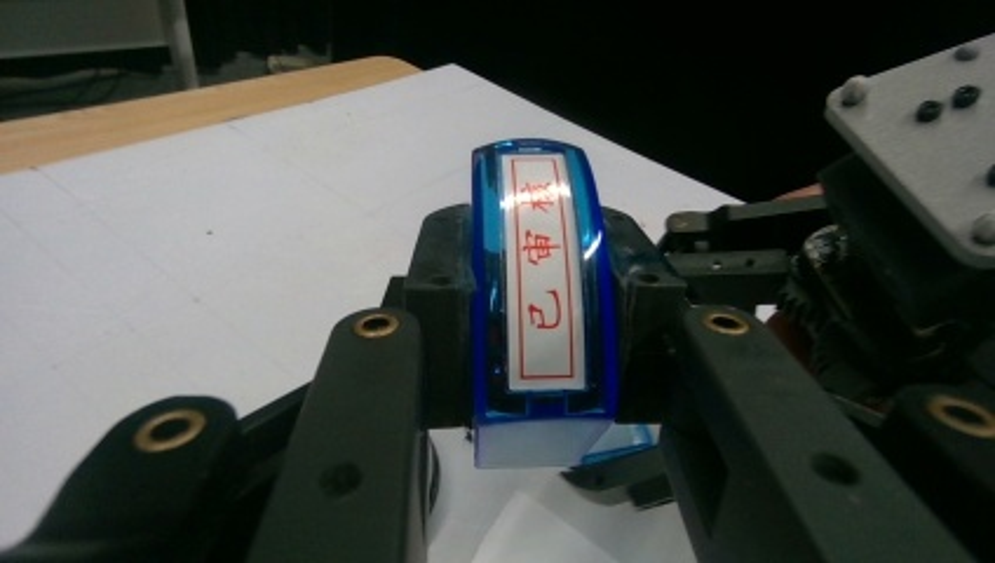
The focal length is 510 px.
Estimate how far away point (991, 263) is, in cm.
9.7
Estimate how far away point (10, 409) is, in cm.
19.3
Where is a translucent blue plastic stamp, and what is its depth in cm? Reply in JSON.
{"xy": [543, 306], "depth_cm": 8.5}
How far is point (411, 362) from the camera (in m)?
0.07
